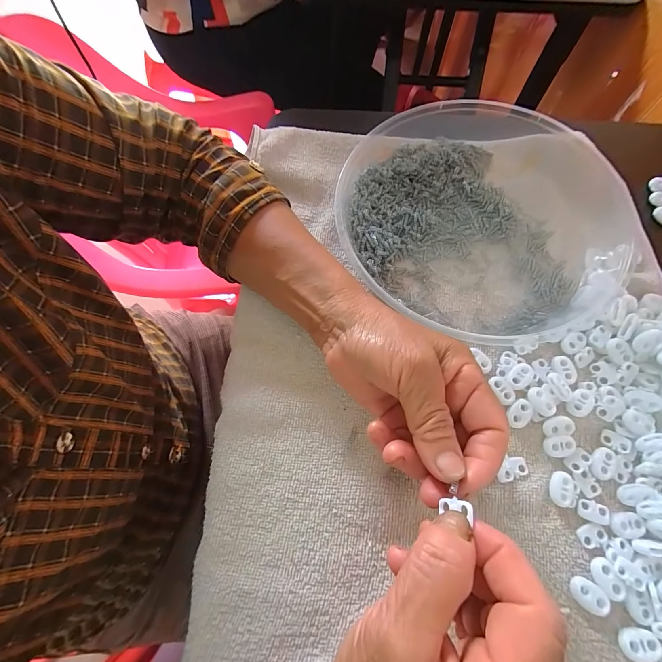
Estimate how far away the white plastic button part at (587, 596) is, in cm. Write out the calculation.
Endpoints: (571, 578), (608, 614)
True span: about 3.2 cm
Apparent span = sqrt((608 - 571)^2 + (614 - 578)^2) = 52 px
Focal length: about 320 px
Distance from the camera = focal length * true span / apparent span = 320 * 3.2 / 52 = 19.7 cm
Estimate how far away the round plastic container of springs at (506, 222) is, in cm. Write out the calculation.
Endpoints: (335, 222), (638, 222)
True span: about 26.3 cm
Apparent span = 638 - 335 = 303 px
Distance from the camera = focal length * true span / apparent span = 320 * 26.3 / 303 = 27.8 cm
